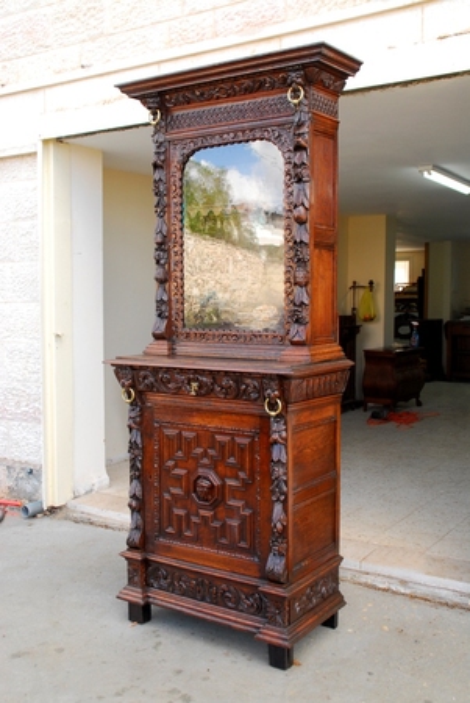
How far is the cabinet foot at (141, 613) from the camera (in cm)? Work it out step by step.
Endpoints: (128, 613), (151, 613)
Actual span ~ 10.3 cm
Span in pixels = 151 - 128 = 23 px
Focal length ~ 720 px
Depth = focal length * actual span / span in pixels = 720 * 10.3 / 23 = 322.4 cm
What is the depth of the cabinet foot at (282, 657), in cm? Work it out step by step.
Endpoints: (280, 646), (280, 669)
Actual span ~ 9.3 cm
Span in pixels = 669 - 646 = 23 px
Depth = focal length * actual span / span in pixels = 720 * 9.3 / 23 = 291.1 cm
